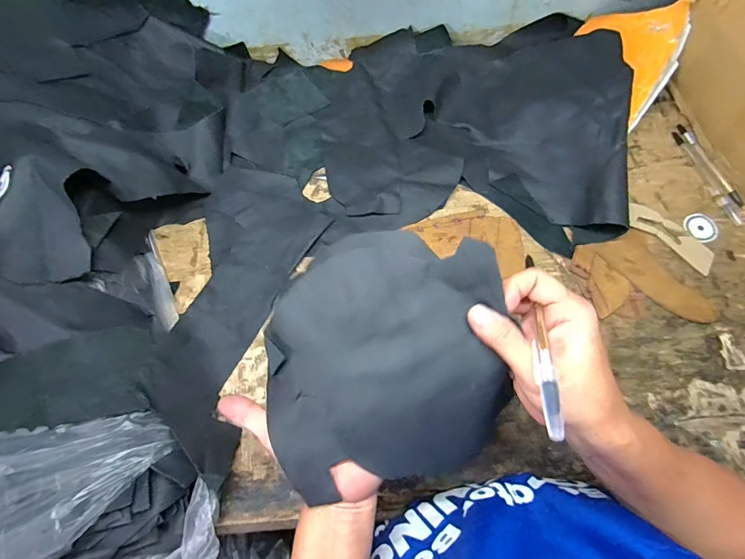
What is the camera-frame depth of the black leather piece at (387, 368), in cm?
26.6
